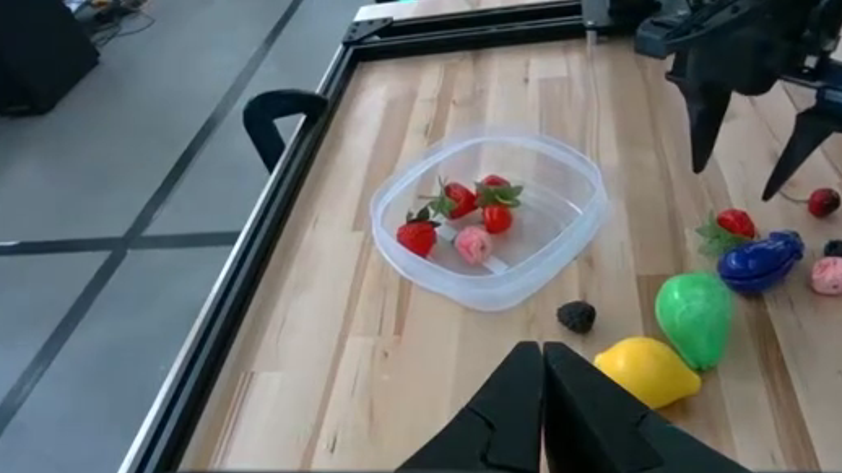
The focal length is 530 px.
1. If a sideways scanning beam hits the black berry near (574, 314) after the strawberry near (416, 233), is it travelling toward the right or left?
right
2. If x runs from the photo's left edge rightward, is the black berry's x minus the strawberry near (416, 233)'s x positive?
yes
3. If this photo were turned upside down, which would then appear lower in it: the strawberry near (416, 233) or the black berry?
the strawberry
